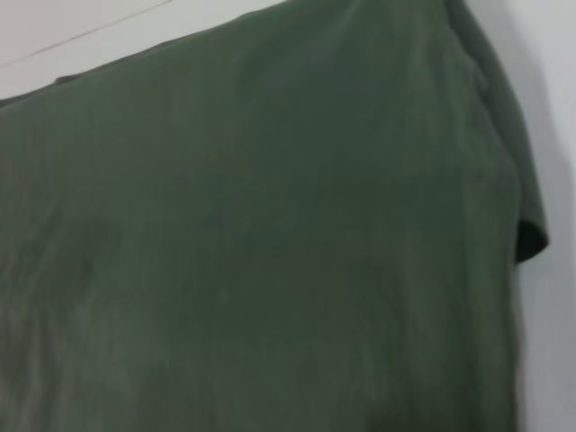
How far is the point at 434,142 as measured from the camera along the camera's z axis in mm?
222

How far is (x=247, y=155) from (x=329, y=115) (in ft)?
0.155

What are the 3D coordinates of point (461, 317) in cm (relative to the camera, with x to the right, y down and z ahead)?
(6.2, 3.6, 20.1)

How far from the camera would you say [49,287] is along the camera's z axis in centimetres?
31.0

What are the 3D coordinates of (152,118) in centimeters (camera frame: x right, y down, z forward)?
(-8.1, -5.8, 31.6)

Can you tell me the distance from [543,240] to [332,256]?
3.22 inches

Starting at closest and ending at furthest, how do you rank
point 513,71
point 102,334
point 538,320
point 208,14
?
point 538,320, point 513,71, point 102,334, point 208,14

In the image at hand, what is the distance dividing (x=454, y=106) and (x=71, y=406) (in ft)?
0.757

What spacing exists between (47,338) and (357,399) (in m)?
0.181

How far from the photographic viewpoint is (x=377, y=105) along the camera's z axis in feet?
0.807

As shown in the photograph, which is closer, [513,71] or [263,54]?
[513,71]

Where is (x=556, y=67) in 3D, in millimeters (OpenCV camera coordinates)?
(105, -60, 220)

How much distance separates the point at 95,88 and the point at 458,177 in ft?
0.793

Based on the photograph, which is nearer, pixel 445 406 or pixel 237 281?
pixel 445 406

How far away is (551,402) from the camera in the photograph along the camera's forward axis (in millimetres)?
187

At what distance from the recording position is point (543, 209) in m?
0.201

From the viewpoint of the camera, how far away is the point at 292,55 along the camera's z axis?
10.97 inches

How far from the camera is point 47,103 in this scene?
367mm

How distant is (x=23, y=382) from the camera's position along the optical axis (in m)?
0.298

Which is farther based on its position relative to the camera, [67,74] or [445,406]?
[67,74]

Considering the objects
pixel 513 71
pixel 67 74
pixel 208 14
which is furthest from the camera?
pixel 67 74

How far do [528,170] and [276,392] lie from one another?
133mm

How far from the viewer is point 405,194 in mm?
226
